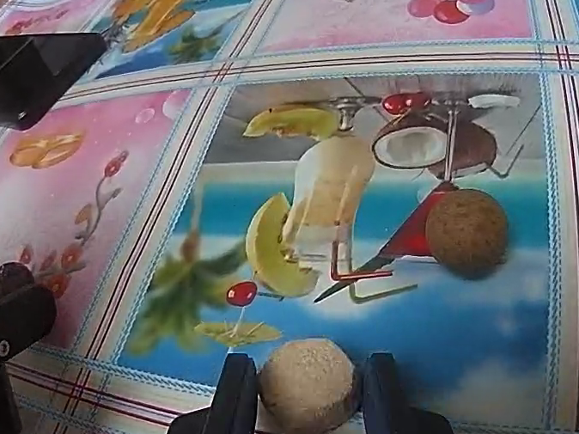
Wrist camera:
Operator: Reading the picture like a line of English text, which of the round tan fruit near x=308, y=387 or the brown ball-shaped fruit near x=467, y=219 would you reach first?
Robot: The round tan fruit
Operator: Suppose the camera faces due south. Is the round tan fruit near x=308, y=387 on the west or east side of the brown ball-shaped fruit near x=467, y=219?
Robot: East
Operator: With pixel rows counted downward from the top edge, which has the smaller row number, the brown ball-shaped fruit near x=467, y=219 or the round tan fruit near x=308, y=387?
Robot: The brown ball-shaped fruit
